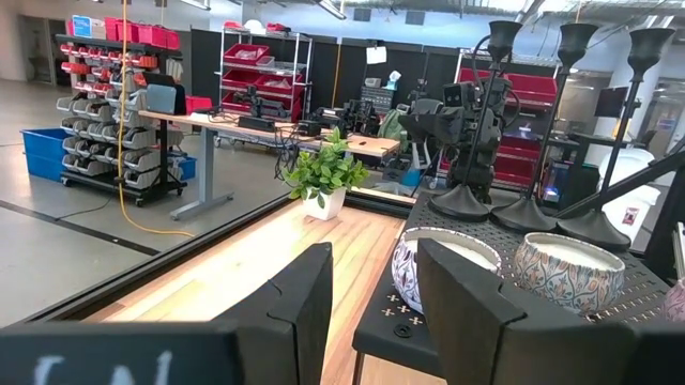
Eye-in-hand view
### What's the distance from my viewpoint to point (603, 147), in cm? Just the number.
370.5

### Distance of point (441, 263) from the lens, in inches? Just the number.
3.4

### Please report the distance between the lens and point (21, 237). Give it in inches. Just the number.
83.7

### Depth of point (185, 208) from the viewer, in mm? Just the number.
2842

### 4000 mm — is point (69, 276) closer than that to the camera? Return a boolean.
true

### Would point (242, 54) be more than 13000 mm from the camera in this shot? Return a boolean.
false

